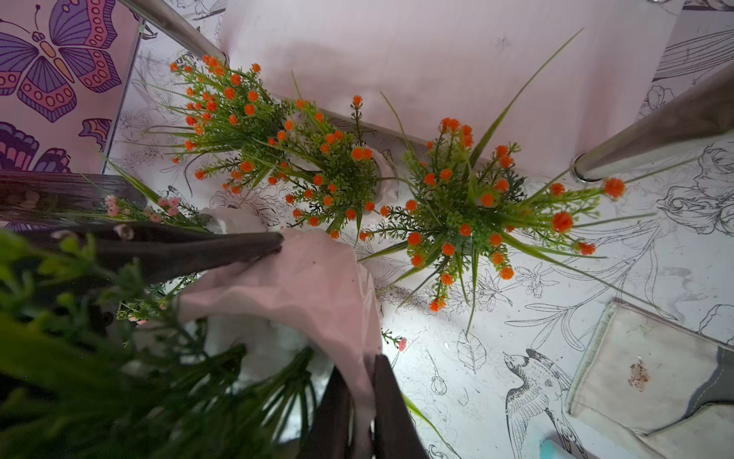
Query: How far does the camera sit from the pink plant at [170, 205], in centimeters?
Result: roughly 27 centimeters
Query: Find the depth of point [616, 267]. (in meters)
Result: roughly 0.28 meters
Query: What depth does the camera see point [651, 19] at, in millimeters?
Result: roughly 232 millimeters
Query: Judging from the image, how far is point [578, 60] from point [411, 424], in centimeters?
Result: roughly 33 centimeters
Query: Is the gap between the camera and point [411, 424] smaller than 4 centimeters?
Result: no
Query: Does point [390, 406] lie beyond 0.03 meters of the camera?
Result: yes
